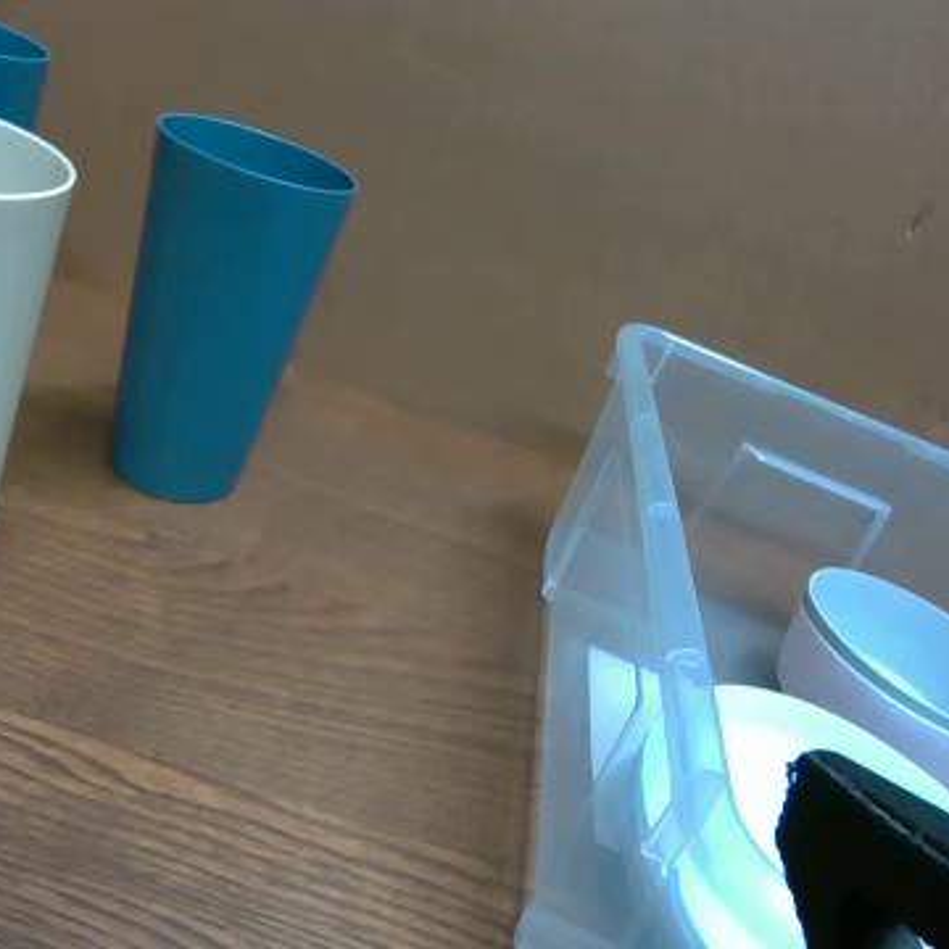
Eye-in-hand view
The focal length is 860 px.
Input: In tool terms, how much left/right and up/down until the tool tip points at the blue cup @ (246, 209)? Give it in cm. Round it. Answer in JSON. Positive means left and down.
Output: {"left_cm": 5, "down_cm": -2}
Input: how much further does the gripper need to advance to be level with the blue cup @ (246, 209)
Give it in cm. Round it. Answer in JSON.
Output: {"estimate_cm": 28}
